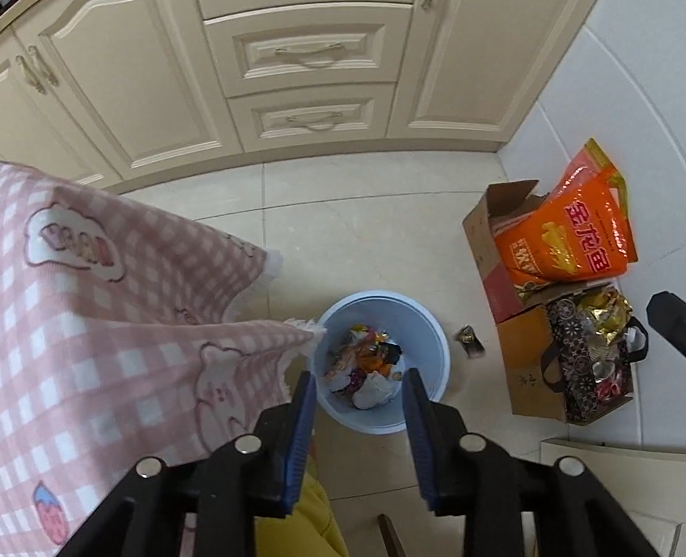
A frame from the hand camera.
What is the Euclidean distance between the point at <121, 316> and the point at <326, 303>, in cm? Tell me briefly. 69.9 centimetres or so.
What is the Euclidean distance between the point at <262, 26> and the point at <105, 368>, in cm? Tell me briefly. 66.0 centimetres or so.
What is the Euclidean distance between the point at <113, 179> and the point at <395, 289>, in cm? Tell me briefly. 92.2 centimetres or so.
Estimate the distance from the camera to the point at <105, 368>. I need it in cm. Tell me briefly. Around 11.3 centimetres.
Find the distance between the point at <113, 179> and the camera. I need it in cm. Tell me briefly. About 83.5 centimetres.
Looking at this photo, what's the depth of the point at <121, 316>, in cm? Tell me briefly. The camera is 15.0 centimetres from the point at <121, 316>.
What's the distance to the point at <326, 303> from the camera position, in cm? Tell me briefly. Around 84.4 centimetres.
